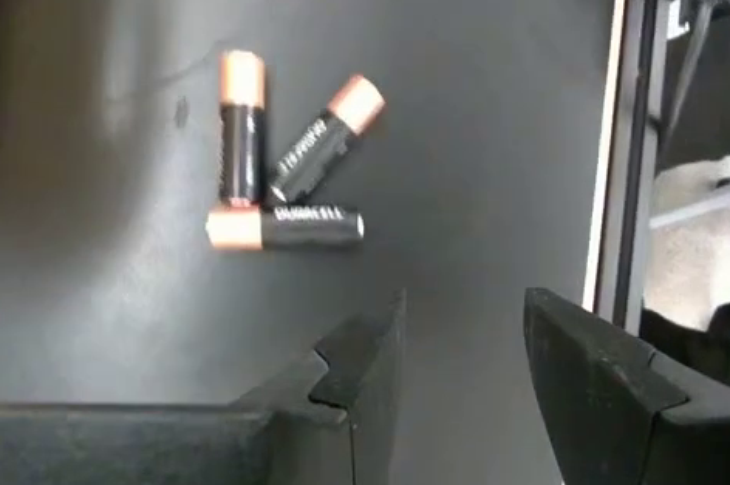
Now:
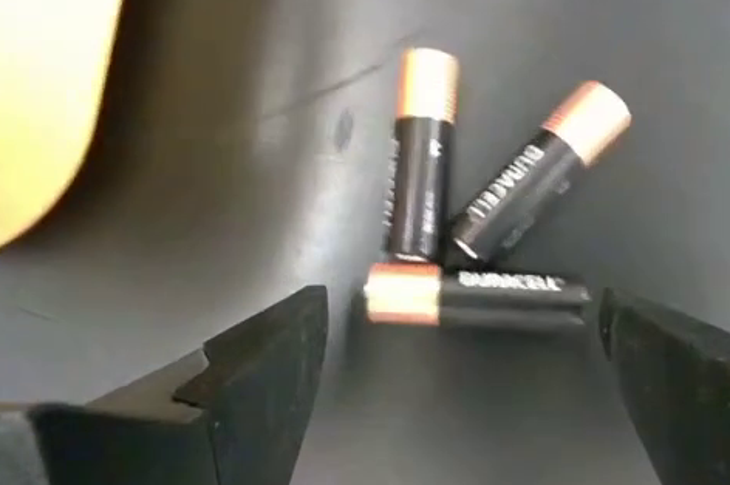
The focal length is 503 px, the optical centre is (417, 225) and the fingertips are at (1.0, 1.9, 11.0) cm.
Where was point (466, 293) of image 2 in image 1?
[280, 224]
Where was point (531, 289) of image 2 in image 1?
[324, 219]
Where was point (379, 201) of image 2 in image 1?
[213, 164]
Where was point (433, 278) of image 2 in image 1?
[256, 216]
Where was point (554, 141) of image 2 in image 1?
[334, 119]
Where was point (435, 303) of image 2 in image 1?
[259, 232]
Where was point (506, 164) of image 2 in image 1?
[302, 134]
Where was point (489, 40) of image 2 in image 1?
[287, 45]
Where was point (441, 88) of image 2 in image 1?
[253, 83]
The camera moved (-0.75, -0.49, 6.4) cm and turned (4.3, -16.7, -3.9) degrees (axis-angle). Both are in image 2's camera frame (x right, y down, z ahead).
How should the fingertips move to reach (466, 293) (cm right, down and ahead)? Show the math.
Same point in image 1: (280, 224)
Lens distortion: small
With the camera's turn undone = (280, 224) rotated by (-4.3, 16.7, 3.9) degrees = (429, 257)
Parallax in x = 429 - 466 = -37 px
Pixels from centre = 429 - 417 = 12 px
Depth = (focal length * move right - pixels from centre * move ahead) / parallax = (503 * (-0.75) - 12 * 6.4) / (-37) = (-377.25 - 76.8) / (-37) = -454.05 / (-37) = 12.3 cm
Right of the camera = (x - centre x) * depth / focal length = (466 - 417) * 12.3 / 503 = 1.2 cm
Down from the camera = (y - centre y) * depth / focal length = (293 - 225) * 12.3 / 503 = 1.7 cm
Offset = (right, down, depth) - fingertips = (1.2, 1.7, 12.3) - (1.0, 1.9, 11.0) = (0.2, -0.2, 1.3) cm
Between the fingers? maybe
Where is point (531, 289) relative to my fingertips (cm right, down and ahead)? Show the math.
Same point in image 1: (324, 219)
Lens distortion: small
With the camera's turn undone = (324, 219) rotated by (-4.3, 16.7, 3.9) degrees = (471, 256)
Parallax in x = 471 - 531 = -60 px
Pixels from centre = 471 - 417 = 54 px
Depth = (focal length * move right - pixels from centre * move ahead) / parallax = (503 * (-0.75) - 54 * 6.4) / (-60) = (-377.25 - 345.6) / (-60) = -722.85 / (-60) = 12.0 cm
Right of the camera = (x - centre x) * depth / focal length = (531 - 417) * 12.0 / 503 = 2.7 cm
Down from the camera = (y - centre y) * depth / focal length = (289 - 225) * 12.0 / 503 = 1.5 cm
Offset = (right, down, depth) - fingertips = (2.7, 1.5, 12.0) - (1.0, 1.9, 11.0) = (1.7, -0.4, 1.0) cm
Between the fingers? maybe
